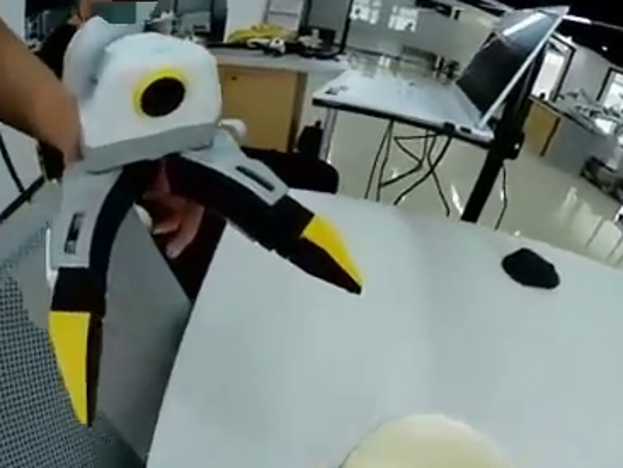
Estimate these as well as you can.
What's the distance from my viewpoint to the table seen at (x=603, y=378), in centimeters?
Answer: About 32.8 cm.
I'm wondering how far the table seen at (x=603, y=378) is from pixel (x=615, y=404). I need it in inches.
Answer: About 1.6 in.
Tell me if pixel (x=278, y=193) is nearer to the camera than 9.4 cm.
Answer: No.
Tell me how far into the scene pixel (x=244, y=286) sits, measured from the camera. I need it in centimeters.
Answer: About 36.9 cm.
